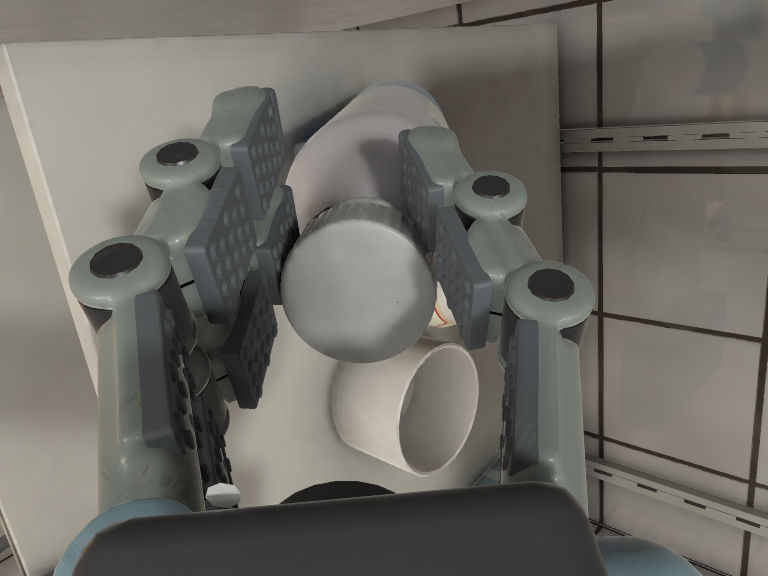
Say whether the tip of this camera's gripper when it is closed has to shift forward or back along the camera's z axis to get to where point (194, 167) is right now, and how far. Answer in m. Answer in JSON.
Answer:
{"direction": "back", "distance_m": 0.034}

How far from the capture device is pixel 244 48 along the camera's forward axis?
0.328m

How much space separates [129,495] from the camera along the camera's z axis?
0.226 feet

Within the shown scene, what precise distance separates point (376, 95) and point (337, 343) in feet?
0.510

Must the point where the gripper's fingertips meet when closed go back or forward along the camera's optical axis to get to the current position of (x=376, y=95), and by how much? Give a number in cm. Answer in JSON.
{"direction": "forward", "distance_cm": 11.8}

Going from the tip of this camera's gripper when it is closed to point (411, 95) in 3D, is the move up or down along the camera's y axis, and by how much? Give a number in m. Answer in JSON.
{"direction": "up", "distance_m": 0.066}

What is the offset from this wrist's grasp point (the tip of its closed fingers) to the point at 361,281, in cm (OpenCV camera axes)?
(0.4, 2.3, -0.9)

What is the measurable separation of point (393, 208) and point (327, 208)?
1.6 cm

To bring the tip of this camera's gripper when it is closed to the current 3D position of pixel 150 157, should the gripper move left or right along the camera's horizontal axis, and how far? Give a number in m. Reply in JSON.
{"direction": "left", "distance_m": 0.034}

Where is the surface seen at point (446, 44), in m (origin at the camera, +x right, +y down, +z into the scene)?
(0.048, -0.186, 0.455)

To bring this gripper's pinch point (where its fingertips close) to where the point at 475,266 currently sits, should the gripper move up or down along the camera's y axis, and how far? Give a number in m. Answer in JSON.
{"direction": "down", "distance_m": 0.021}

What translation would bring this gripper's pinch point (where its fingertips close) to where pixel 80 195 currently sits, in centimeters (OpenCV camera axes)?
(-13.0, -1.8, 13.1)

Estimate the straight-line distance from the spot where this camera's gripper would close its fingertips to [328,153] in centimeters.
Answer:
4.1

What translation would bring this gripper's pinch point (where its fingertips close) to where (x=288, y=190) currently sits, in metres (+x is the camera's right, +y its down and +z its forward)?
(-0.015, 0.001, 0.006)

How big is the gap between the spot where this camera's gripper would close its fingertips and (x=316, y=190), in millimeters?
29

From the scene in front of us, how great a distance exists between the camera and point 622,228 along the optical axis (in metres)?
0.609

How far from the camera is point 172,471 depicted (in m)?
0.071

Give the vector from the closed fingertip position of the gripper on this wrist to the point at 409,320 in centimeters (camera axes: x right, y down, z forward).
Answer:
(1.5, 3.2, -0.6)

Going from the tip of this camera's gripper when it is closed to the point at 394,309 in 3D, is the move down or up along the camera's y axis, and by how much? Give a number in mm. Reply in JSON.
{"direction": "down", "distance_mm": 30}
